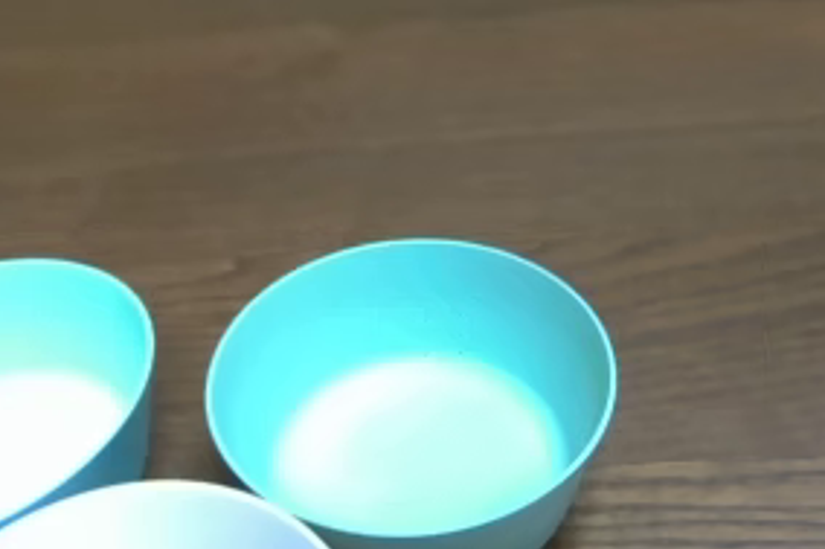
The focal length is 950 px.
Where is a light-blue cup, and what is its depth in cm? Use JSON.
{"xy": [411, 373], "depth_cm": 33.2}
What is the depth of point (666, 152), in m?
0.45
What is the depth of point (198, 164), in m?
0.48
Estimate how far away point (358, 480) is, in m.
0.30
